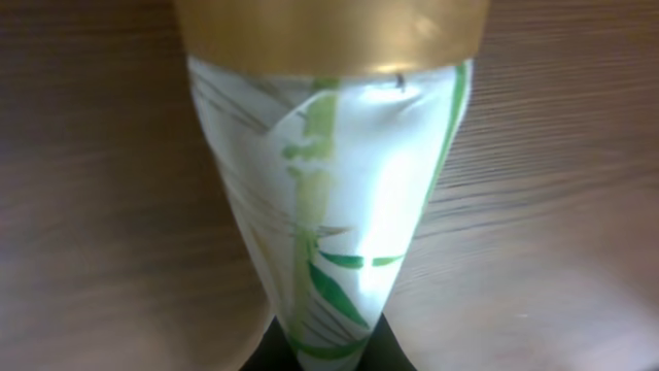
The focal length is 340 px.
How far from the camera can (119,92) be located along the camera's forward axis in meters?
0.091

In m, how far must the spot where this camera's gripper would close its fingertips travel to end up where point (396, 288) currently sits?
0.092

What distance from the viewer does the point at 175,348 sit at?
0.149 metres

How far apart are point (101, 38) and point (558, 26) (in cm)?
15.1

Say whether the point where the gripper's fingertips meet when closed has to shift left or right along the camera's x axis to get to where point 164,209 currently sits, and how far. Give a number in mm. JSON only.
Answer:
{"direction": "left", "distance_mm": 55}

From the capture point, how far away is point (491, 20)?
11.4 centimetres

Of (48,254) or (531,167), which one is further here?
(531,167)

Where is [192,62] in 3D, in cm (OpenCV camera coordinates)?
(-3.6, -3.3, 8.9)

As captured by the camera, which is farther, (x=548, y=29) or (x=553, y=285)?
(x=553, y=285)

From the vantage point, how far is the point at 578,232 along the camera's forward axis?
0.679ft

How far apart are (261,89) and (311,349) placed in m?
0.058

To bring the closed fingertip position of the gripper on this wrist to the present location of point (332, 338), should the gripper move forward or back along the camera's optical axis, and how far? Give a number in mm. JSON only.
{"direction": "back", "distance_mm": 28}

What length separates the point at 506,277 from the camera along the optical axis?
20.8cm

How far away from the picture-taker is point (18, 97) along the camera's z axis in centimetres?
8.4

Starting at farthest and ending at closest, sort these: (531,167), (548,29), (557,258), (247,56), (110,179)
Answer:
(557,258), (531,167), (548,29), (110,179), (247,56)

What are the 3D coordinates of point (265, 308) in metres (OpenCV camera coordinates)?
(-0.028, 0.057, 0.154)

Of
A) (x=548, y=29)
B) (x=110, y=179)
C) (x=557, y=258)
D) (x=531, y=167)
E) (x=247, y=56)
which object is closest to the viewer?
(x=247, y=56)

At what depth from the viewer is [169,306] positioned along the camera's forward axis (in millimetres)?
135

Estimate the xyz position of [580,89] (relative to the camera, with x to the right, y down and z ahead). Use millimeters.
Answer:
(111, -42, 144)

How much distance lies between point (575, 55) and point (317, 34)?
11.5 cm

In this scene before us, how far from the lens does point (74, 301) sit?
0.120 meters

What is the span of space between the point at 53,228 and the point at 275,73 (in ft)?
0.285

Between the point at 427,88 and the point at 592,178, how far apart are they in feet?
0.436

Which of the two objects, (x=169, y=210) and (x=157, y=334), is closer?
(x=169, y=210)

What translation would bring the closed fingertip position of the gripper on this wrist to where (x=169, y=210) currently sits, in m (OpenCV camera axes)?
(-0.054, -0.026, 0.019)

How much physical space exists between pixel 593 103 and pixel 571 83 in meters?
0.021

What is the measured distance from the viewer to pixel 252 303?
0.149 metres
